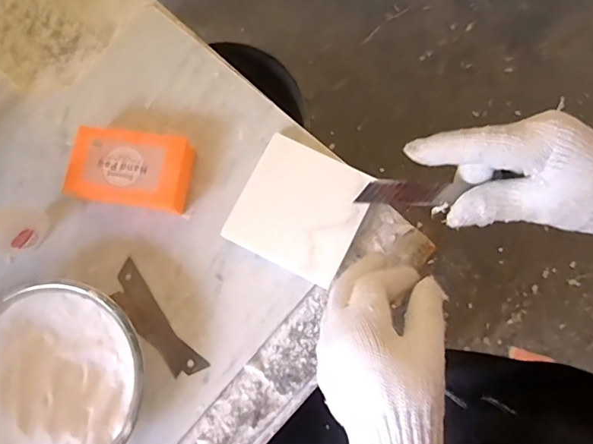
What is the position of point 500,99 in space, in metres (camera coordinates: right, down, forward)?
(0.565, -0.341, 1.293)

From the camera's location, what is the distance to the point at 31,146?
1.441 feet

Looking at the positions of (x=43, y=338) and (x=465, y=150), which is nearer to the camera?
(x=465, y=150)

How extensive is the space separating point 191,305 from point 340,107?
1.036 meters

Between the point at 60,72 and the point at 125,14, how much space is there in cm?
8.4

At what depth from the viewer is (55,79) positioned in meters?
0.454

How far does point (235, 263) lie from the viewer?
15.96 inches

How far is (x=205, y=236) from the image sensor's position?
16.10 inches

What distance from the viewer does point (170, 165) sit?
1.304 ft

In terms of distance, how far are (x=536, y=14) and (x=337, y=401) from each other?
1.414 metres

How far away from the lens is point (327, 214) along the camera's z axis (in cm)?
39.8

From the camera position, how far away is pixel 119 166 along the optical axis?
0.395 m

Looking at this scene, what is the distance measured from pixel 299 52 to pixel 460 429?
1178 mm

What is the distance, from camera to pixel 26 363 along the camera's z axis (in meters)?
0.380

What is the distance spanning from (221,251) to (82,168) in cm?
13.2

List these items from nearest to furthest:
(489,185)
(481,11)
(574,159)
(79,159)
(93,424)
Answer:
1. (574,159)
2. (489,185)
3. (93,424)
4. (79,159)
5. (481,11)

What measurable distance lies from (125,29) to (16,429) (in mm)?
354

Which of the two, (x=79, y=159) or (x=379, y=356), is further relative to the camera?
(x=79, y=159)

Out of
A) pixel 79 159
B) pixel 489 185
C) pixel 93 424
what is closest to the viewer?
pixel 489 185

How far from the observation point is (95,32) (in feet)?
1.527

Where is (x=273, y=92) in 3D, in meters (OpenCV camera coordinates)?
(-0.048, -0.273, 1.001)

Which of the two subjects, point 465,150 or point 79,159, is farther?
point 79,159

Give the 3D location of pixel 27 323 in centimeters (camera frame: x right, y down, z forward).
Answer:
(-21.2, 8.0, 39.0)
